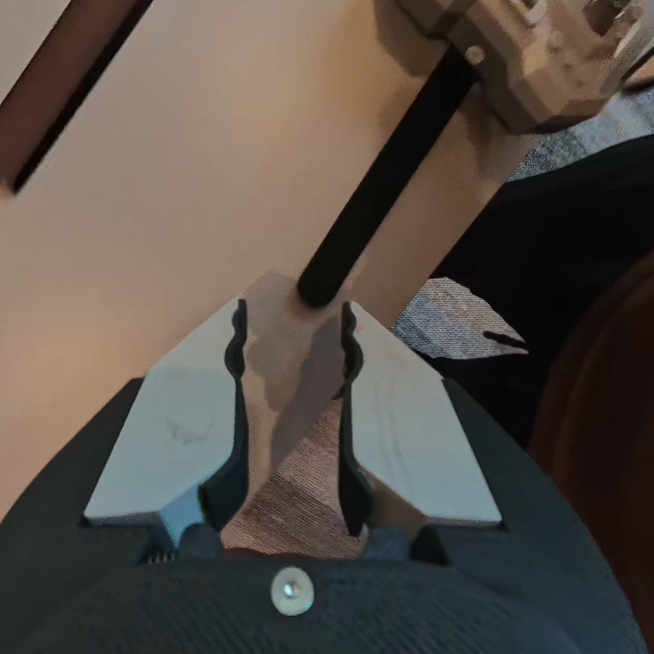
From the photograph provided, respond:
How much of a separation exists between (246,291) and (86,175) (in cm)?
7.8

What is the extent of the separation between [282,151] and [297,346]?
0.279 ft

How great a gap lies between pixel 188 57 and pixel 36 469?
186 mm

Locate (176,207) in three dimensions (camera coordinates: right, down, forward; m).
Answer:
(-0.065, -0.050, 0.147)

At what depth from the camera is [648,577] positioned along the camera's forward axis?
0.553 ft

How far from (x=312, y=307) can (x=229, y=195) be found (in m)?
0.061

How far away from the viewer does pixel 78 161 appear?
13.5 cm

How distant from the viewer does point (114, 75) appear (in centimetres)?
13.4

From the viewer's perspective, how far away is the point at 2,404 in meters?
0.142

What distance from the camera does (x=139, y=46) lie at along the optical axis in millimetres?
135

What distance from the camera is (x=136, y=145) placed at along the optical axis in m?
0.140

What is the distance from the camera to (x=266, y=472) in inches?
6.96

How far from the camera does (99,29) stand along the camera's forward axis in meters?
0.134

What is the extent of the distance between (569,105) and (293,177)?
0.348ft

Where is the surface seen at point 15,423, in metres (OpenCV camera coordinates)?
(-0.137, 0.042, 0.144)

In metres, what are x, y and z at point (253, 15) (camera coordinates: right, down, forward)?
(-0.030, -0.122, 0.143)

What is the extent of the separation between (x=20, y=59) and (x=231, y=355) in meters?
0.139

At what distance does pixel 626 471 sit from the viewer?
0.611ft

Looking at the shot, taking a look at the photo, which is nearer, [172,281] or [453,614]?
[453,614]
